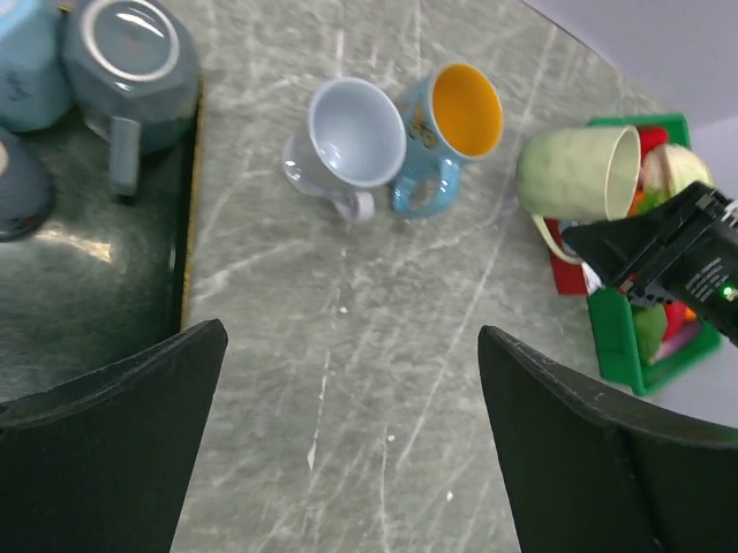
Input: From the wrist camera's view, on which side of the gripper, right or left, could another object sit while sharing the pale green mug's side?
Output: Right
Input: To fix the centring error on the pale green mug, should the camera be rotated left or right?
Output: Right
